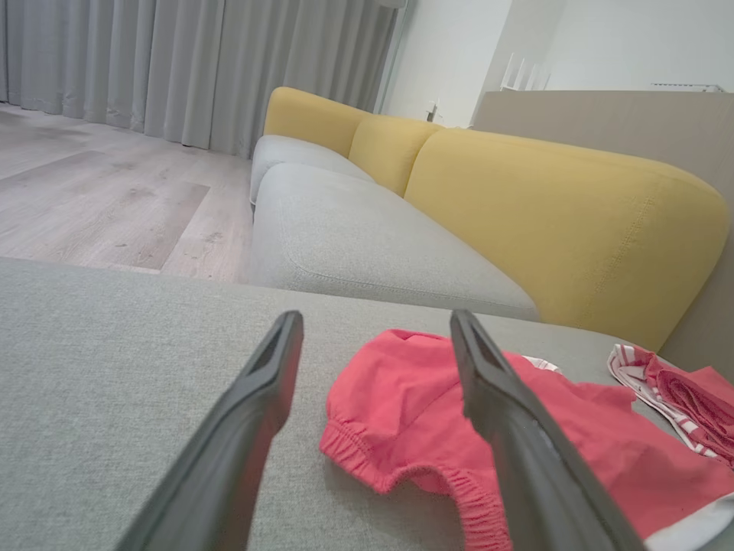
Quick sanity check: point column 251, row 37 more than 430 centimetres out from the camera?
no
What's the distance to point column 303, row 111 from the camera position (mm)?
2573 millimetres
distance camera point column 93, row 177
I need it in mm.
1756 millimetres
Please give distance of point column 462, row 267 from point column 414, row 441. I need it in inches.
24.6 inches
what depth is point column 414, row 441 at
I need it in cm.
21.9 centimetres
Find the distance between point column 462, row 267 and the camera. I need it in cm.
80.7 centimetres
